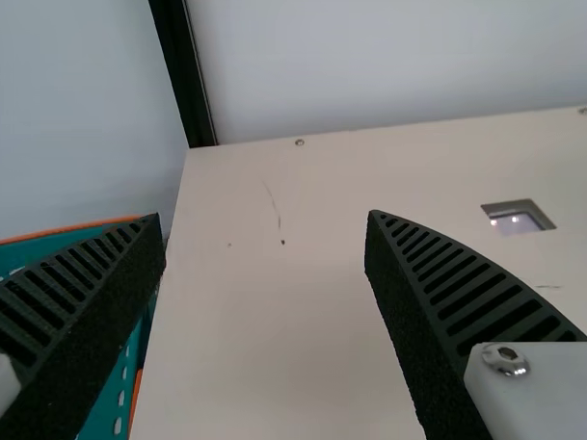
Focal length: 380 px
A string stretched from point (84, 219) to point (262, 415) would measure 570 mm.
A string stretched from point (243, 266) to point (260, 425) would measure 157 mm.
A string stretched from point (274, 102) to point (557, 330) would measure 553 mm.
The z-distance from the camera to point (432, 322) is 84 mm.
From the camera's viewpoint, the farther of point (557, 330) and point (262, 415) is point (262, 415).
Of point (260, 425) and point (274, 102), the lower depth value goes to point (260, 425).
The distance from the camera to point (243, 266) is 391 mm.
